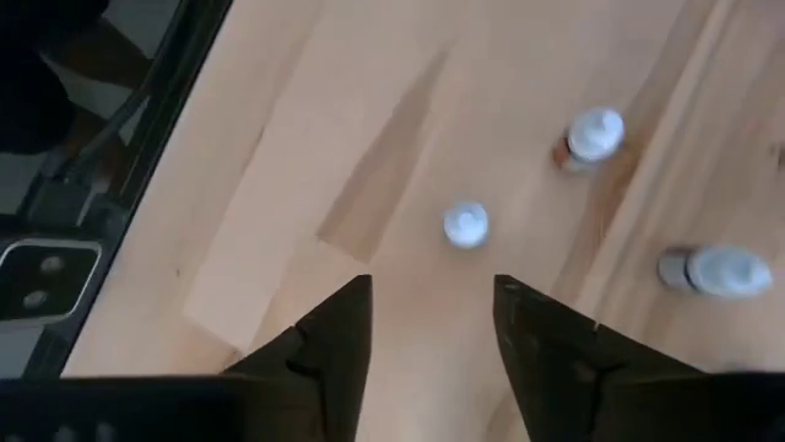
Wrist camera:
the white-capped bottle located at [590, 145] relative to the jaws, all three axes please Shift 6.2 cm right, 3.0 cm up and 5.5 cm forward.
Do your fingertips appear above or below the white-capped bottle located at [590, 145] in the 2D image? The fingertips appear below the white-capped bottle located at [590, 145] in the 2D image.
